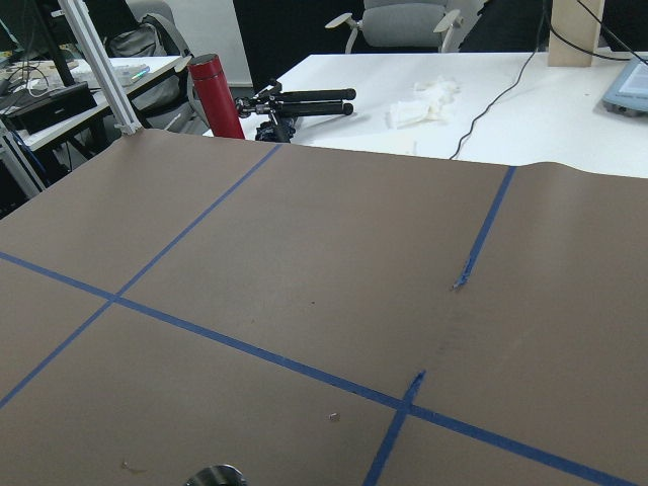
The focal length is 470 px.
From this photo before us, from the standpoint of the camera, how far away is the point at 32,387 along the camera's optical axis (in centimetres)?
51.9

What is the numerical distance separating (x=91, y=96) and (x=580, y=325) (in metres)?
1.60

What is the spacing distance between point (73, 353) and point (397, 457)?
0.39 metres

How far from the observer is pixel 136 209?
0.77m

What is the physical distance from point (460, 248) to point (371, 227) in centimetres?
11.9

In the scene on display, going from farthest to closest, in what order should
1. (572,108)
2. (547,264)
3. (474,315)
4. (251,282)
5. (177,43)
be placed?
(177,43) > (572,108) > (251,282) > (547,264) > (474,315)

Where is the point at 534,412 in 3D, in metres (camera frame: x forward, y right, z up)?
(0.387, 0.172, -0.138)

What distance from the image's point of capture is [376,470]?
0.38 m

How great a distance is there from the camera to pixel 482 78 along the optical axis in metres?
1.13

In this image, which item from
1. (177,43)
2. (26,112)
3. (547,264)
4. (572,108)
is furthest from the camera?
(177,43)

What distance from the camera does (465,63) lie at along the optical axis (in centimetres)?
121.5

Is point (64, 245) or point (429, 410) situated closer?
point (429, 410)

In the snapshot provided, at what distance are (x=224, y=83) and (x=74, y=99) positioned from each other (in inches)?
33.31

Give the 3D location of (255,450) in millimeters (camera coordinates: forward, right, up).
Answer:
(411, -60, -179)

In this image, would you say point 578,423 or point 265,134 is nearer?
point 578,423

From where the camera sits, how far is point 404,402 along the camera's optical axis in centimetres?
41.7

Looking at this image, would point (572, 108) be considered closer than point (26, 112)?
Yes

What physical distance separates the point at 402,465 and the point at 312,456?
0.08m

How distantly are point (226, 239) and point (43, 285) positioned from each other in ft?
0.88

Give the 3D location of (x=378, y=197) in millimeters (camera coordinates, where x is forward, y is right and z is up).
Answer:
(660, 75, 67)

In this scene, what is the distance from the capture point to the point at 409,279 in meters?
0.53

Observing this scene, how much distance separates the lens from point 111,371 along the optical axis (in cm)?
51.4

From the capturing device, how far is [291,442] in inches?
16.12
